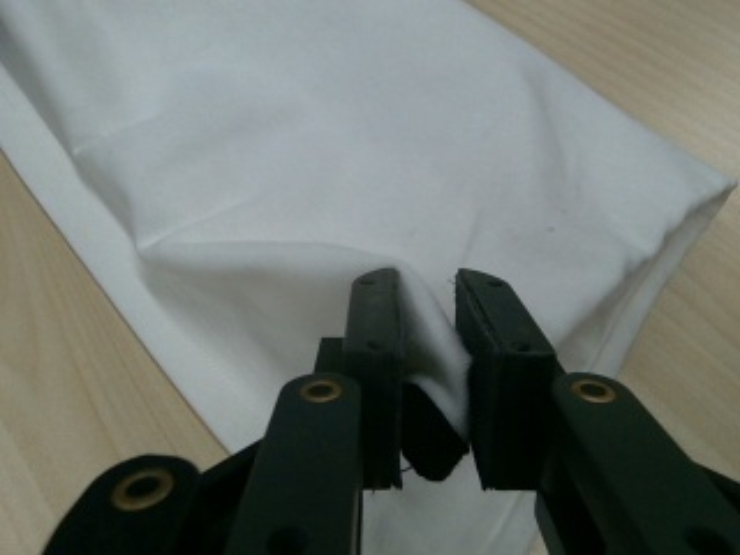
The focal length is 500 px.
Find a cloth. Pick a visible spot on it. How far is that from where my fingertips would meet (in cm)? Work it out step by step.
Where the fingertips would meet: pixel (418, 307), depth ≈ 11.2 cm
Cloth: pixel (352, 149), depth ≈ 18.0 cm
Forward = object depth - fingertip depth = 18.0 - 11.2 = 6.8 cm
Right of the fingertips ≈ -1.8 cm
Down from the fingertips ≈ -5.3 cm
Straight-line distance = √(forward² + right² + down²) = √(6.8² + (-1.8)² + (-5.3)²) = 8.8 cm
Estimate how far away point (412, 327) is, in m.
0.098
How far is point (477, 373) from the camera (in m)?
0.083
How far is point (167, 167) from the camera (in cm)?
17.9
